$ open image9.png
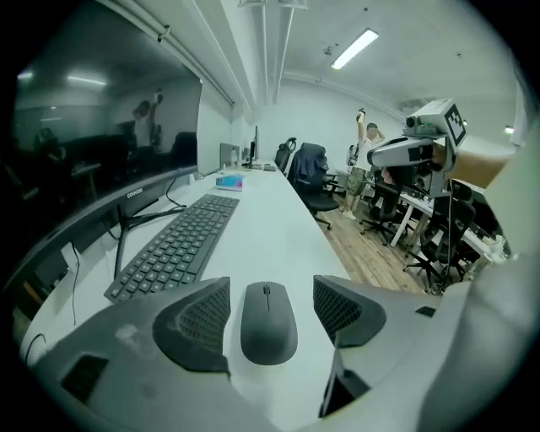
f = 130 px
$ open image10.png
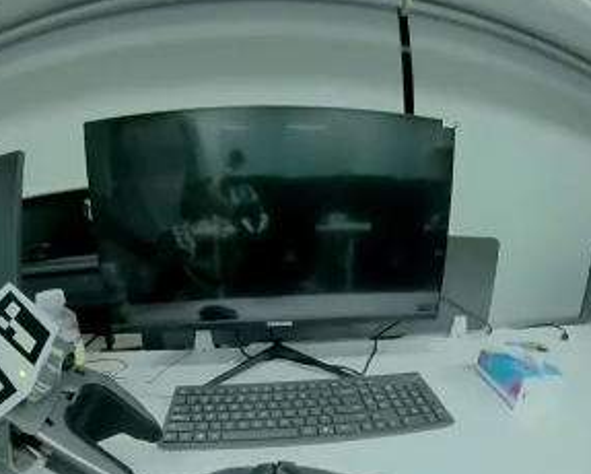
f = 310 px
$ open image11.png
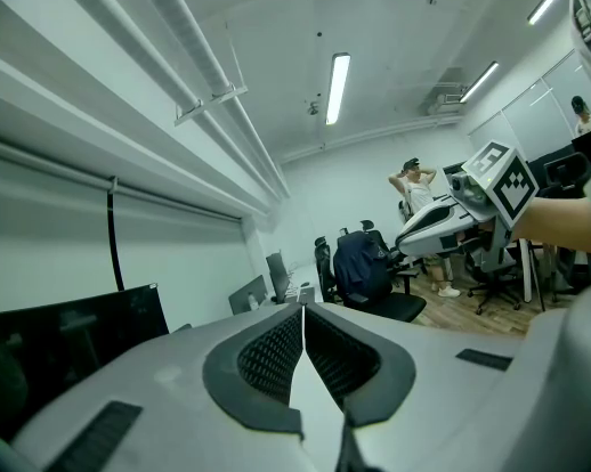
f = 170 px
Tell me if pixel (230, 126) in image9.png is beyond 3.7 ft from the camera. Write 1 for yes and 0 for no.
1

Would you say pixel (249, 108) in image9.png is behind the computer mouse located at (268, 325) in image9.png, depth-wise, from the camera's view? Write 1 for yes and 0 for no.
1

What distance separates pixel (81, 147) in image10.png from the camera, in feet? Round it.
3 ft

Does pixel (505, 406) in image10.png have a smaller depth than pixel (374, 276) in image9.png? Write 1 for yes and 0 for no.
1

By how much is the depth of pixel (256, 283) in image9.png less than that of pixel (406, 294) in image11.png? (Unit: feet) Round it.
4 ft

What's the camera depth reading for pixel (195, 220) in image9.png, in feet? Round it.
1 ft

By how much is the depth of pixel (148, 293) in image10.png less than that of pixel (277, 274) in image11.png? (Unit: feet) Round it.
3 ft

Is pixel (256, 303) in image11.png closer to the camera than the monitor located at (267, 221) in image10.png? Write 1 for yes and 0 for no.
0

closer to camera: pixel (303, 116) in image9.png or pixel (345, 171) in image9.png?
pixel (303, 116) in image9.png

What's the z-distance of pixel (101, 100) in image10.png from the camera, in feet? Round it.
3 ft

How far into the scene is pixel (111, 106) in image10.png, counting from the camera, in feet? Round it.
3 ft

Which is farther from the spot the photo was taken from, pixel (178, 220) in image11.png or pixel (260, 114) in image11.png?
pixel (260, 114) in image11.png

